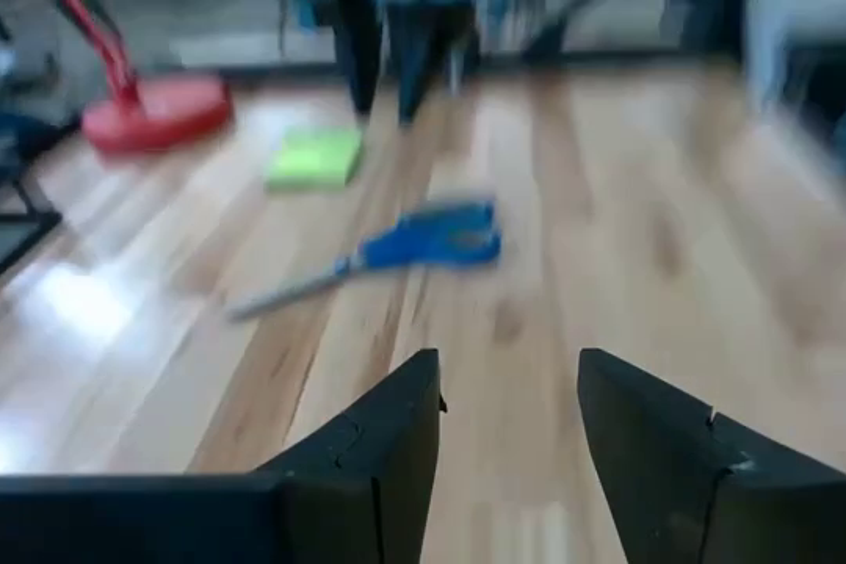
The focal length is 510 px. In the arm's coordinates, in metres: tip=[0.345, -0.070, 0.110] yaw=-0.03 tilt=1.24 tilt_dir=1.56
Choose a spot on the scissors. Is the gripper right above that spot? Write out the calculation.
Scissors: at (447, 235)
Going straight down, the gripper lands: below the picture
Offset right in the picture ≈ -0.035 m
Offset up in the picture ≈ 0.220 m
Picture right, in the arm's axes = (cos(yaw), sin(yaw)) = (cos(-0.03), sin(-0.03)) = (1.000, -0.030)
Picture up, in the arm's axes = (-sin(yaw), cos(yaw)) = (0.030, 1.000)
Move = offset right × picture right + offset up × picture up = -0.035 × (1.000, -0.030) + 0.220 × (0.030, 1.000) = (-0.028, 0.221) m
Goal = tip + move = (0.345, -0.070) + (-0.028, 0.221) = (0.317, 0.151) m
Distance to move = √((-0.028)² + 0.221²) = 0.223 m
Lined up (within 0.02 m)? 0.223 ≥ 0.02, so no
